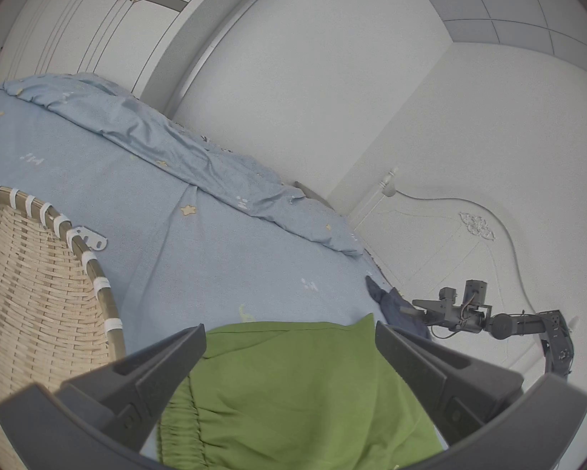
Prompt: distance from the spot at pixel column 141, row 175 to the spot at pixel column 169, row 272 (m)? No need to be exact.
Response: 0.25 m

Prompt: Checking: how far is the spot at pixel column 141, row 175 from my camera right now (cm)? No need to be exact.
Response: 31 cm

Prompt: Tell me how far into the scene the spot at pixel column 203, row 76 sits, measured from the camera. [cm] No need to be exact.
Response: 97 cm

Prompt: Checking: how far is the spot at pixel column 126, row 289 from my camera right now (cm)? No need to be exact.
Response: 15 cm

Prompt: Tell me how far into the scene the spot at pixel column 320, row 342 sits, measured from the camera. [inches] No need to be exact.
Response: 11 in

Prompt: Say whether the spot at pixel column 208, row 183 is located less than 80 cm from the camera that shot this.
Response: yes

